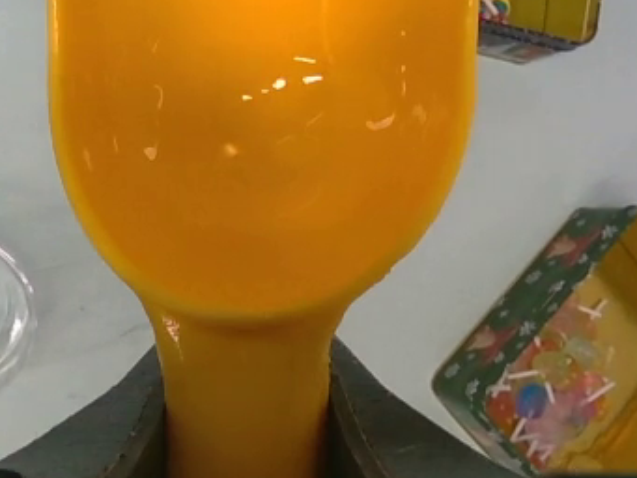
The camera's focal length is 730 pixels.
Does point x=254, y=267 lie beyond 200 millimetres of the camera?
No.
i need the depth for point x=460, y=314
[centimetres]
47.4 centimetres.
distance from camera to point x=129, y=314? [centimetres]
39.5 centimetres.
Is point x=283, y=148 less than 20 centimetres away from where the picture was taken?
Yes.
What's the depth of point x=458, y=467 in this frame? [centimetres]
7.9 centimetres.
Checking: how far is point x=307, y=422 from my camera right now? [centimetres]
10.2 centimetres.
